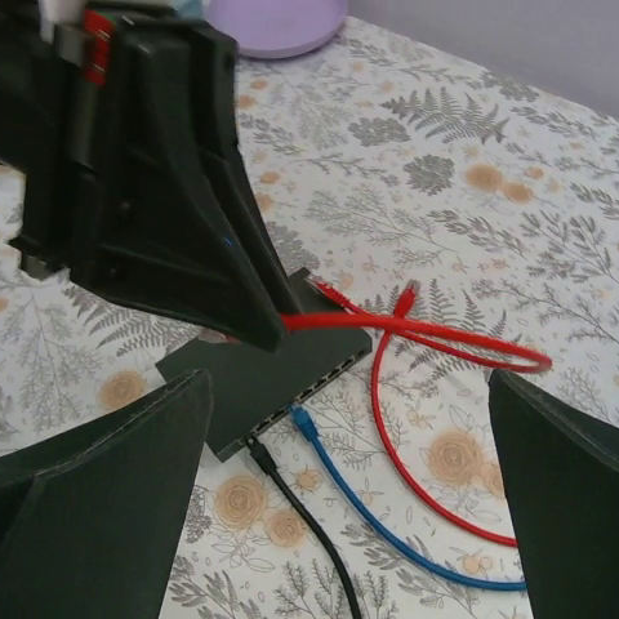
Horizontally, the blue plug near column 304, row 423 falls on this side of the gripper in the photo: left
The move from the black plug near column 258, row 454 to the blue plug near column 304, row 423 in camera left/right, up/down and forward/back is 1.4 inches to the right, 0.9 inches up and 0.5 inches forward.
